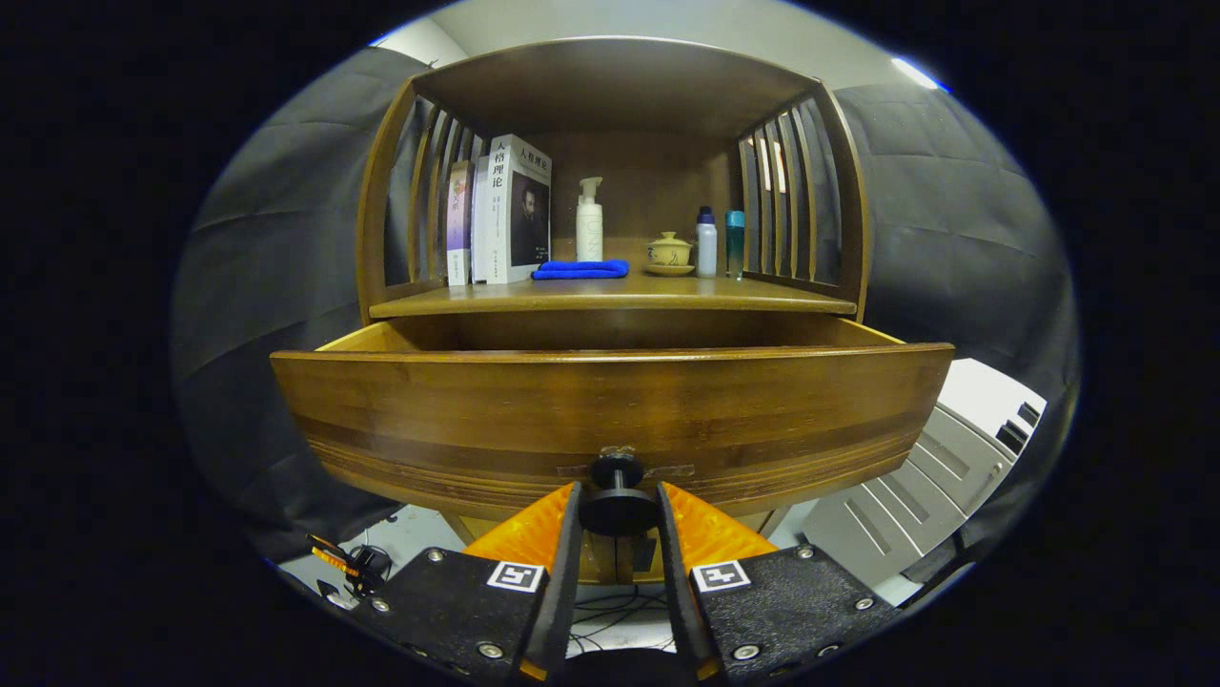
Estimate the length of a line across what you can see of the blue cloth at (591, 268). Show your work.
Actual span ≈ 13.4 cm
Opposite edges: (536, 270), (628, 268)
Apparent span = √((628 - 536)² + (270 - 268)²) = 92 px
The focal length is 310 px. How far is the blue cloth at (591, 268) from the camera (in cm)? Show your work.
Distance = focal length × actual span / apparent span = 310 × 13.4 / 92 = 45.2 cm
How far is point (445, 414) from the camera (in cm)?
13.8
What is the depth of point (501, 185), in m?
0.349
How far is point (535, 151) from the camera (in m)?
0.402
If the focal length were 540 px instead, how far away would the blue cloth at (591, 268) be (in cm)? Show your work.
Distance = focal length × actual span / apparent span = 540 × 13.4 / 92 = 78.7 cm
